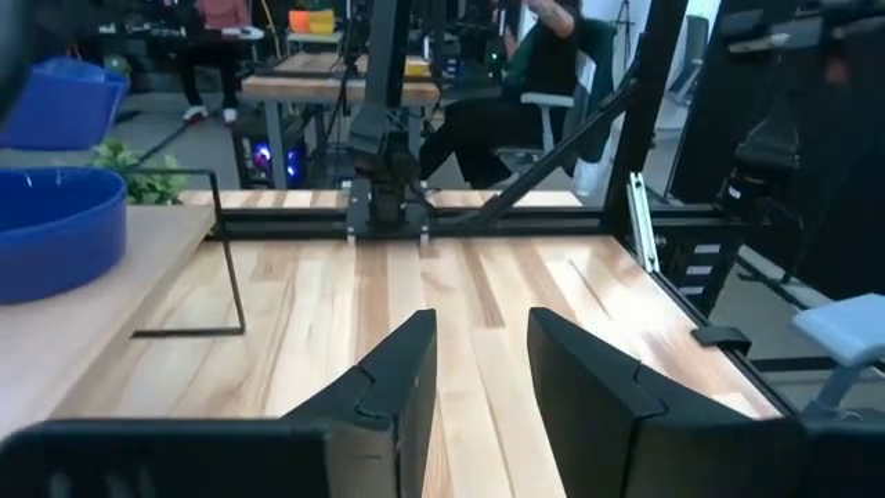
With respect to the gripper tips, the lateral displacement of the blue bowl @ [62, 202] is 29.8 cm left.
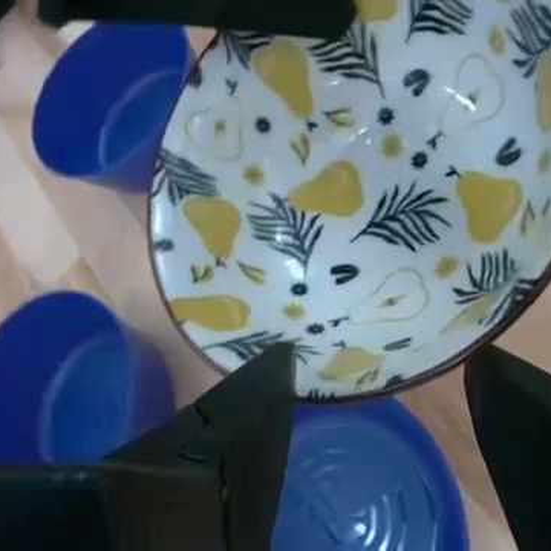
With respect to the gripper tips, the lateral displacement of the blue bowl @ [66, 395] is 17.4 cm left.
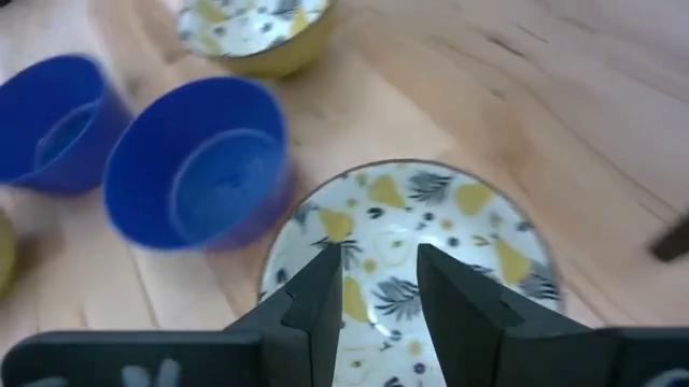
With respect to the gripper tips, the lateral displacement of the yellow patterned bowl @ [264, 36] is 7.9 cm left.
